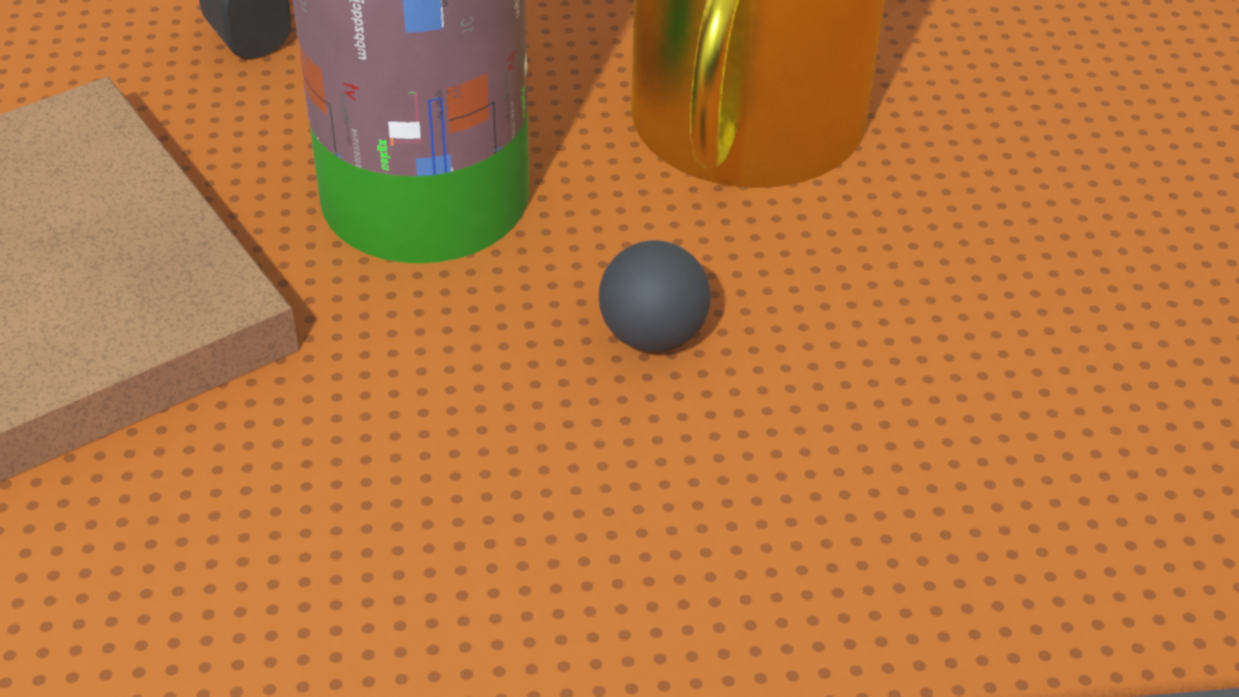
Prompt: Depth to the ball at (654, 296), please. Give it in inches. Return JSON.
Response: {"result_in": 22.9}

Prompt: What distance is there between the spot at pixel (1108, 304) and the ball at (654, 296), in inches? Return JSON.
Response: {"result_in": 6.5}

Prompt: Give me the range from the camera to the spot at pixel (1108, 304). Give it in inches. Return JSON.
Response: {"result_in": 24.8}

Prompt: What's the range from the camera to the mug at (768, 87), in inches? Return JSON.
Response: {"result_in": 25.0}

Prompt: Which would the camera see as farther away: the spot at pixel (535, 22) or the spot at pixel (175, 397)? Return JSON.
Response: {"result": "spot at pixel (535, 22)"}

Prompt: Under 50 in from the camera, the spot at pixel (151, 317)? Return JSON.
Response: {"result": true}

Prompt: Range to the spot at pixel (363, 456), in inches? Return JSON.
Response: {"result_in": 22.6}

